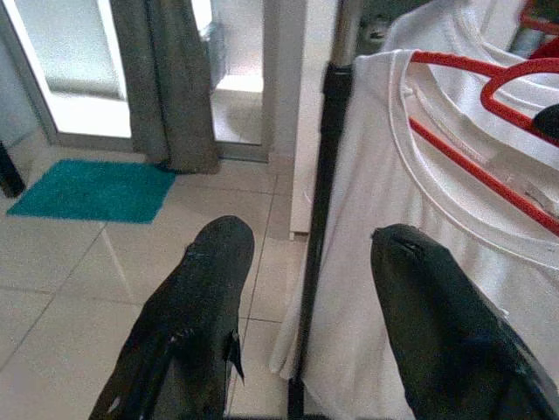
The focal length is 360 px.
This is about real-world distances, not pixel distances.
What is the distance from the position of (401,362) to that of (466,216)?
0.890 ft

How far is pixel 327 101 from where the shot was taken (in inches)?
14.36

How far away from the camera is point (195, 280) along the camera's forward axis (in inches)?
2.69

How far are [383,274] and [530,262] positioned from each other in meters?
0.272

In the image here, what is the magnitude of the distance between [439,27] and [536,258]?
0.802ft

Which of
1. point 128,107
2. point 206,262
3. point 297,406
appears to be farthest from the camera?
point 128,107

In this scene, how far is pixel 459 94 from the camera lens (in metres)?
0.362

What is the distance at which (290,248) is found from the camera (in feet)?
3.686

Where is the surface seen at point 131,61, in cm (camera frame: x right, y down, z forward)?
(-44.3, -43.4, 103.6)

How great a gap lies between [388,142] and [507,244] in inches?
5.60

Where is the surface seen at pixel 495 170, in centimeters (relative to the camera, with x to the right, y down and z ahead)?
(18.8, -3.5, 31.4)

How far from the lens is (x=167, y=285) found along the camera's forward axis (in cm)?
7.0

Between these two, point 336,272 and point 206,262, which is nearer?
point 206,262

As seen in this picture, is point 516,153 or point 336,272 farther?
point 336,272

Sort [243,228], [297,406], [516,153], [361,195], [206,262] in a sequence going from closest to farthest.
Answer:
1. [206,262]
2. [243,228]
3. [516,153]
4. [361,195]
5. [297,406]

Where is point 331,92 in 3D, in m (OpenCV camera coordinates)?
(0.048, -0.117, 0.355)

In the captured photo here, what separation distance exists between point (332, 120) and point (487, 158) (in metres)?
0.151

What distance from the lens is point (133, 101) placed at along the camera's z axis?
1113mm

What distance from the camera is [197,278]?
0.226ft

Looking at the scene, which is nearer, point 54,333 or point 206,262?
point 206,262

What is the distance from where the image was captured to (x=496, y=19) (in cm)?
72.0

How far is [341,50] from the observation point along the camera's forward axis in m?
0.330

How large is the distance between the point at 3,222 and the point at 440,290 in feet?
4.604
